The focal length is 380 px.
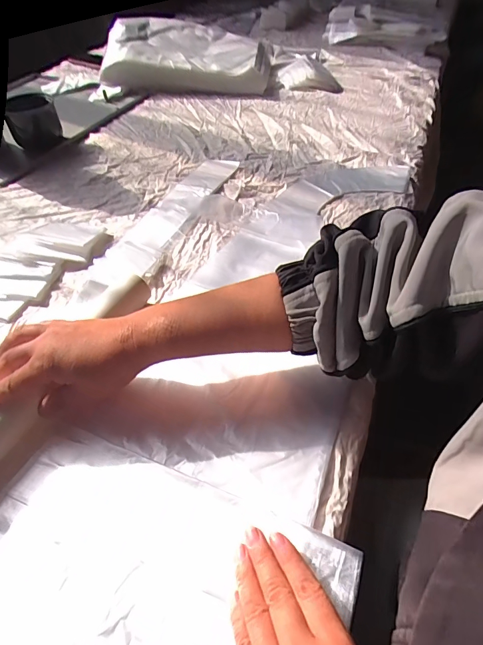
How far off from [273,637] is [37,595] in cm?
15.8

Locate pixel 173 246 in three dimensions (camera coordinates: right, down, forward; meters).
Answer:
(-0.089, -0.099, 0.504)

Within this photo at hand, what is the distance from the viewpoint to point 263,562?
0.251 metres

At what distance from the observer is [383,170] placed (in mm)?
615

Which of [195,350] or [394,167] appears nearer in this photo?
[195,350]

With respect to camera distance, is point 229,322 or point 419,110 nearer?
point 229,322

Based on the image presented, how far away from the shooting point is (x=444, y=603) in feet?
0.393

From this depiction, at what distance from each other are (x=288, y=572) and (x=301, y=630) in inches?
1.26

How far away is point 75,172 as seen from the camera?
2.122 feet

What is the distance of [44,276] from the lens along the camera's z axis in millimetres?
453

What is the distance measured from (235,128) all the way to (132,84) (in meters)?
0.333

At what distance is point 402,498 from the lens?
0.402 m

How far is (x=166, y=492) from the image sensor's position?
11.70 inches

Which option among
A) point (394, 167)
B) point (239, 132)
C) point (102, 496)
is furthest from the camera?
point (239, 132)

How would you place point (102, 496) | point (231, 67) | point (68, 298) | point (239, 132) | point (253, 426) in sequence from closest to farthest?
point (102, 496) < point (253, 426) < point (68, 298) < point (239, 132) < point (231, 67)

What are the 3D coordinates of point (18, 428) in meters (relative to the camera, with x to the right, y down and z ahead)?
(-0.180, 0.085, 0.310)

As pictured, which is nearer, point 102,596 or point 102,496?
point 102,596

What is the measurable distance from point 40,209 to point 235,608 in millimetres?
565

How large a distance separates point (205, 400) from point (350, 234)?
19.2 centimetres

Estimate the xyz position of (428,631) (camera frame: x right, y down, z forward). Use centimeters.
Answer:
(5.8, 9.5, 11.9)

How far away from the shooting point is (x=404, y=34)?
1129 mm

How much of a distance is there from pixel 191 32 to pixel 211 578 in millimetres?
1115

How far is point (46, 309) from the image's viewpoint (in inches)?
17.06
